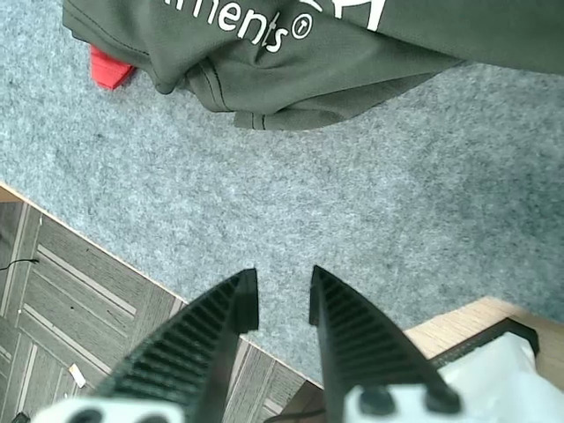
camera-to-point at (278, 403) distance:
92.8 cm
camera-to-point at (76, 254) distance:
116.7 cm
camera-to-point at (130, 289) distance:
109.5 cm
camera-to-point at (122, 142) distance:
27.7 cm
